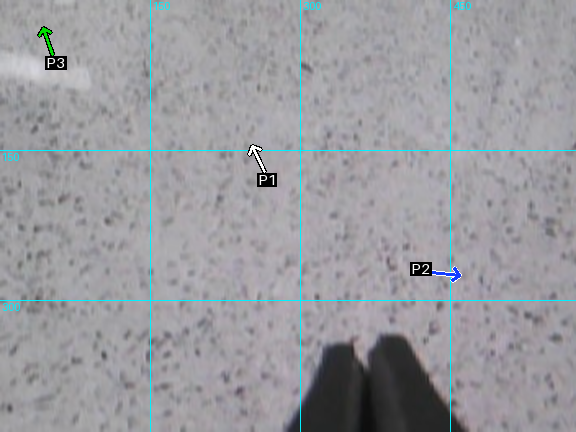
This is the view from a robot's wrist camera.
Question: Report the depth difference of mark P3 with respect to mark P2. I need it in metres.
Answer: roughly 0.100 metres

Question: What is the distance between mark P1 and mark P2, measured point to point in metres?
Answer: roughly 0.074 metres

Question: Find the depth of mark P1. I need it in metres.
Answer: roughly 0.229 metres

